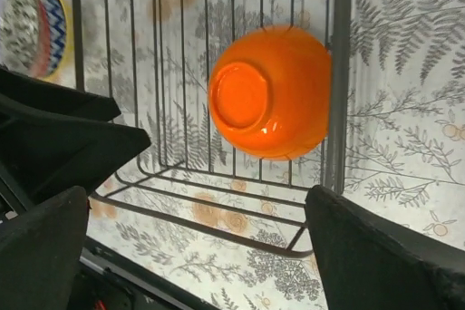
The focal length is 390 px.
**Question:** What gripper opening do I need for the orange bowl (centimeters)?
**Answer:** 9.6 cm

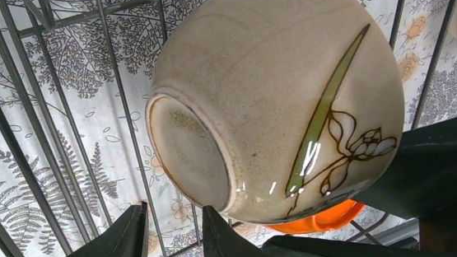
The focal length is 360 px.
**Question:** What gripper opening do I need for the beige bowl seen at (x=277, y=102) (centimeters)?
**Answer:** 10.4 cm

